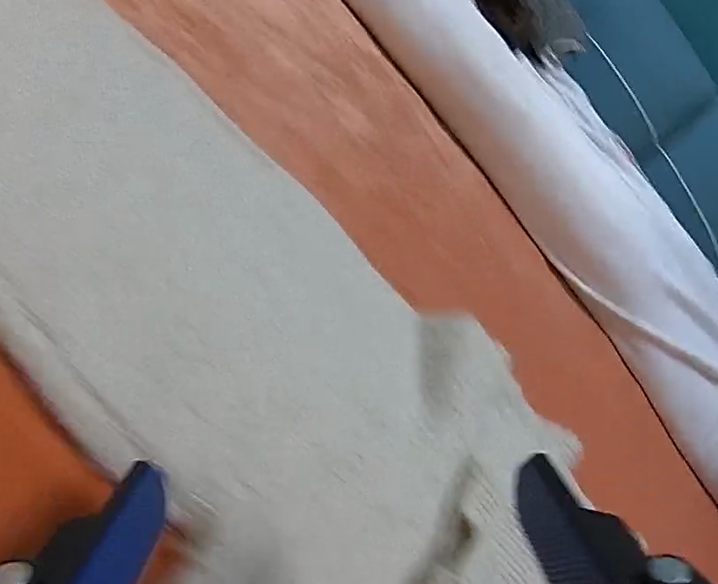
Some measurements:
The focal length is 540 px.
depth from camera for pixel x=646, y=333 roughly 79.5 centimeters
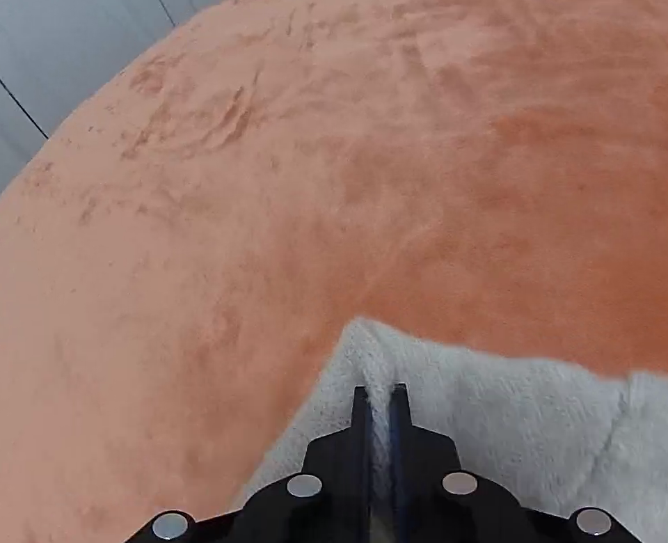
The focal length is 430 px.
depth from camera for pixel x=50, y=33 roughly 68.7 centimeters
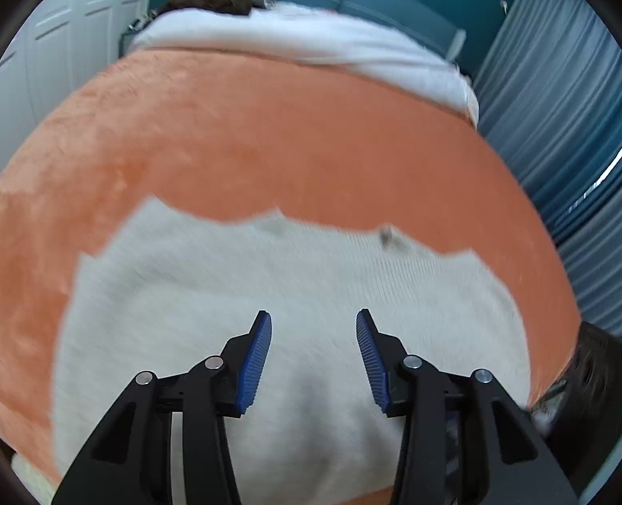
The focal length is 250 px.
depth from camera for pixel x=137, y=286 roughly 17.2 centimeters
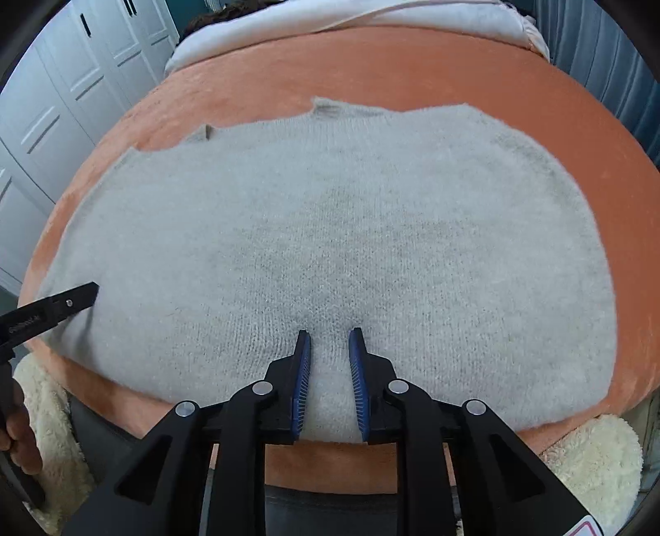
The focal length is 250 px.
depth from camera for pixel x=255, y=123 roughly 22.9 centimeters
